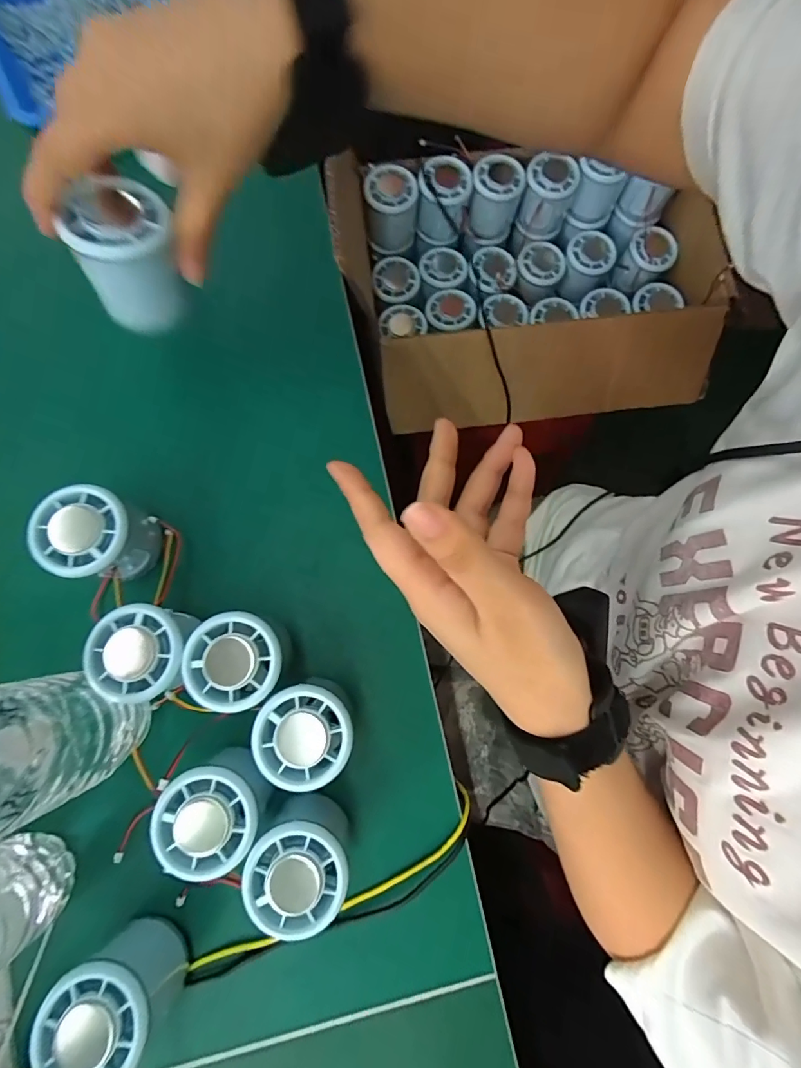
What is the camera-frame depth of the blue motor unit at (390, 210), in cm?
52.3
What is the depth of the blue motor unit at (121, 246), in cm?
26.6
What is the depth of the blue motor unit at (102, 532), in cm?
30.5
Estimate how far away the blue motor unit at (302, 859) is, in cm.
27.9
